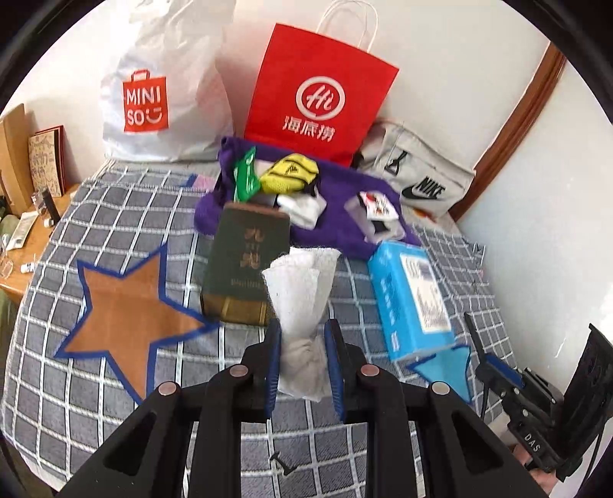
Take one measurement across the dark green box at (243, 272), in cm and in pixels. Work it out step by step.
Real size ≈ 13.3 cm
Opposite edges: (233, 323), (259, 204)
Apparent size = √((259 - 233)² + (323 - 204)²) = 122 px
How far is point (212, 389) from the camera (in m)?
0.07
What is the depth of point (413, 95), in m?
0.42
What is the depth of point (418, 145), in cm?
41.9
